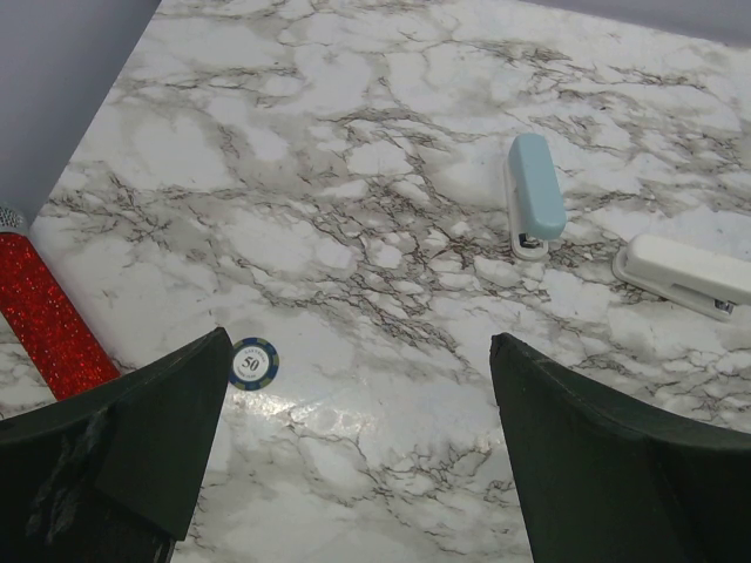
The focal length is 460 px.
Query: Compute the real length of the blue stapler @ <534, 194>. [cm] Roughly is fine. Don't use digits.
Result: eleven centimetres
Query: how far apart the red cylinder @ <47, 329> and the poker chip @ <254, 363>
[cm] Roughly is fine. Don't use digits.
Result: fourteen centimetres
